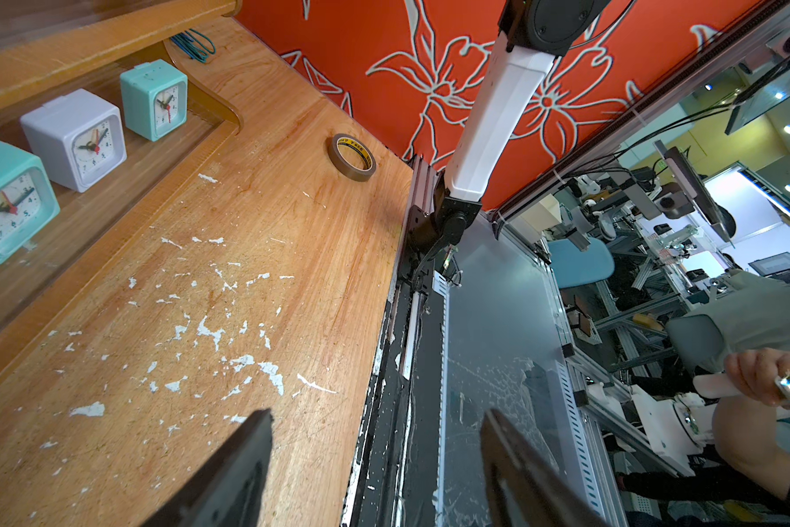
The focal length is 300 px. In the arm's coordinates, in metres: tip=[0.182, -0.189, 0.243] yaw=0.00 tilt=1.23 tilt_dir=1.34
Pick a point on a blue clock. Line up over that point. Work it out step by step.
Blue clock: at (153, 83)
Where the gripper would land: (219, 480)
Error right in the picture ≈ -0.175 m
Error up in the picture ≈ 0.295 m
Picture right, in the arm's axes = (cos(yaw), sin(yaw)) = (cos(0.00), sin(0.00)) = (1.000, 0.000)
Picture up, in the arm's axes = (-sin(yaw), cos(yaw)) = (0.000, 1.000)
Move = error right × picture right + error up × picture up = -0.175 × (1.000, 0.000) + 0.295 × (0.000, 1.000) = (-0.175, 0.295) m
Target = tip + move = (0.182, -0.189) + (-0.175, 0.295) = (0.007, 0.106) m
Distance to move = √((-0.175)² + 0.295²) = 0.343 m
Lined up before moving (within 0.02 m)? 0.343 ≥ 0.02, so no
